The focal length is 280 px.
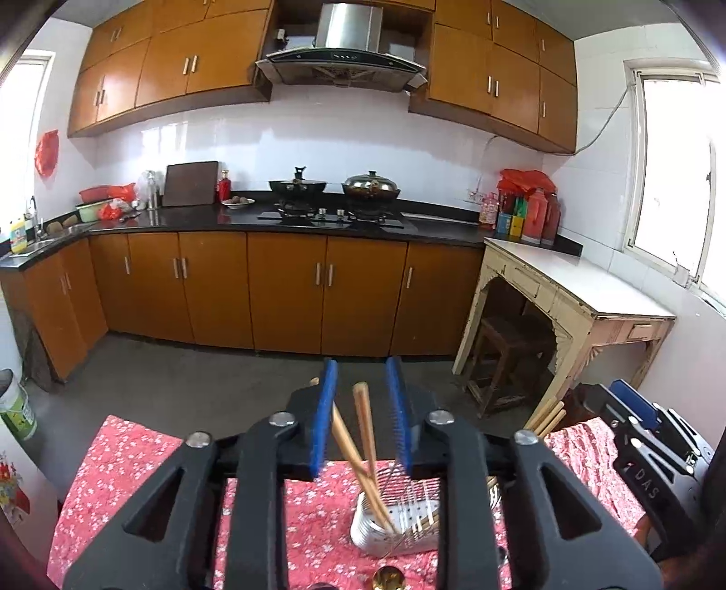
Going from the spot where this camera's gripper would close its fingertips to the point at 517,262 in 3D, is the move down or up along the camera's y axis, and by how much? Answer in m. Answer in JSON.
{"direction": "up", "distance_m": 0.165}

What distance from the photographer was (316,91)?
4.489ft

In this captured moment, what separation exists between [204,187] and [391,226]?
1.19 metres

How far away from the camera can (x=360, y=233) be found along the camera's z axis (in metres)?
1.22

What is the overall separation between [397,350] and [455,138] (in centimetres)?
139.7

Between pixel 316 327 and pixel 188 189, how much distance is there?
4.001ft

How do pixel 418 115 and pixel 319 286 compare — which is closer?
pixel 319 286

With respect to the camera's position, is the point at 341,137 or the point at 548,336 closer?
the point at 548,336

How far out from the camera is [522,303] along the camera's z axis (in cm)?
144.6

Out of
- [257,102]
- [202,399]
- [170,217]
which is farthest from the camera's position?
[257,102]

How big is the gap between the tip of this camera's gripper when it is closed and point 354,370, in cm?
139.2

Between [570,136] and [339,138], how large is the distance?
153.5cm

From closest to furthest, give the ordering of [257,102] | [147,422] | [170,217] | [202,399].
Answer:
[147,422] → [202,399] → [170,217] → [257,102]

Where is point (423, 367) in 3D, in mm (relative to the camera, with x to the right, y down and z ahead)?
(349, 412, 1534)

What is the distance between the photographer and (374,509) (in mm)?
212

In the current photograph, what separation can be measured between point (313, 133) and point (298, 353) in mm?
1312

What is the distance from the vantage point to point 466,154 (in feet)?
5.28

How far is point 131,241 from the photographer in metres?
1.09

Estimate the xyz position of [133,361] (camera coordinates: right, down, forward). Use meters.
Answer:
(-1.318, 0.383, 1.179)

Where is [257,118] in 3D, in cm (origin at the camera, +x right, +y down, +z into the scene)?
(-64.6, -109.4, 139.6)

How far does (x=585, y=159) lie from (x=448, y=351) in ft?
5.13

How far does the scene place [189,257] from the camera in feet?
3.84

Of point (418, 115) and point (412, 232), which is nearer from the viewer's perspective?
point (412, 232)

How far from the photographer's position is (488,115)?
1185 mm

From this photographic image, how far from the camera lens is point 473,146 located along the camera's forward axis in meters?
1.59

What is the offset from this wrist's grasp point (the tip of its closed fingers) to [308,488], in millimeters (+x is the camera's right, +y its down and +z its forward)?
(-74, 232, 185)

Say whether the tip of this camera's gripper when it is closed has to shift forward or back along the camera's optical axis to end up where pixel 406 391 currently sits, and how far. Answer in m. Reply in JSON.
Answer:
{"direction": "back", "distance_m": 0.035}
